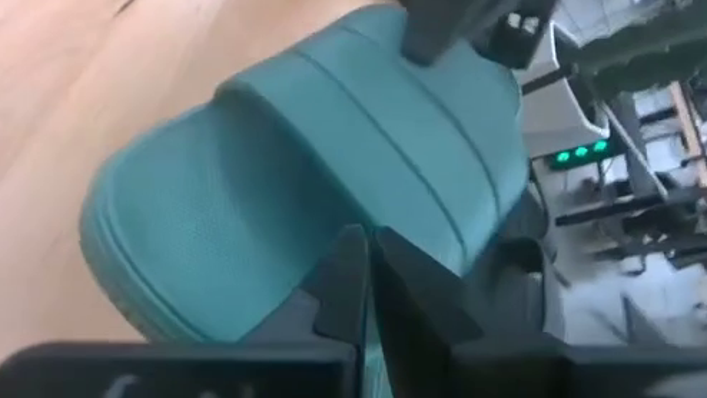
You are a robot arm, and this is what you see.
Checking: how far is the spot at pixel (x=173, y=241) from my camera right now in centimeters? Roughly 11.7 centimeters.
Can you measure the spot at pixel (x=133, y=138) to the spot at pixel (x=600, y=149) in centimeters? Roughly 335.4 centimeters.
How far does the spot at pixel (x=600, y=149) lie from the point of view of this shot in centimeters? Roughly 313.5 centimeters.
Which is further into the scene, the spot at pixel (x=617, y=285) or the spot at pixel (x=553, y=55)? The spot at pixel (x=617, y=285).
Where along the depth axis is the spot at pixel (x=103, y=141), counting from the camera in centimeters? Roughly 24.9 centimeters.
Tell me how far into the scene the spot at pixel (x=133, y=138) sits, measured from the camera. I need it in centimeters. Roughly 26.3 centimeters.
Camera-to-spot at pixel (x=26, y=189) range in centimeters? Roughly 21.5 centimeters.
